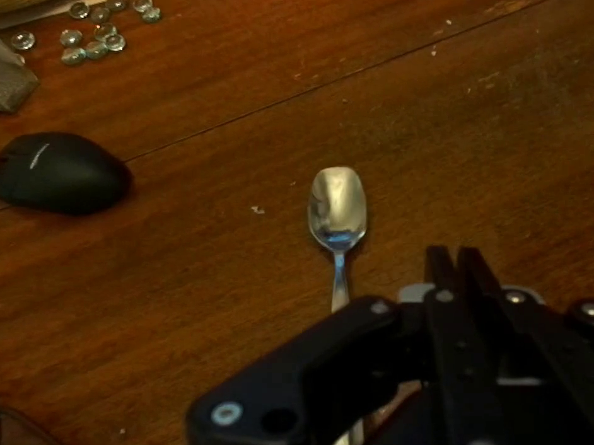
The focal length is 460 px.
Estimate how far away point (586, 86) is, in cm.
35.0
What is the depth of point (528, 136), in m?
0.334
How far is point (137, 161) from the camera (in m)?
0.358
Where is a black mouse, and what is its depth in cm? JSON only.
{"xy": [57, 173], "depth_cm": 32.1}
